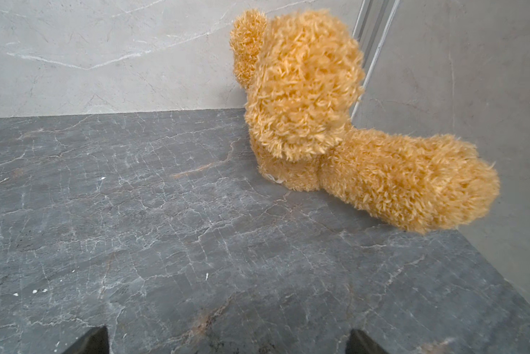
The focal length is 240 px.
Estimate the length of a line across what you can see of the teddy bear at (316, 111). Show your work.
Actual span ≈ 24.5 cm
Endpoints: (231, 32), (442, 229)
Apparent span = √((442 - 231)² + (229 - 32)²) = 289 px
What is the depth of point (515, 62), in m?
0.24
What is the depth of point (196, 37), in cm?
36.7
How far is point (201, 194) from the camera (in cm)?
27.4
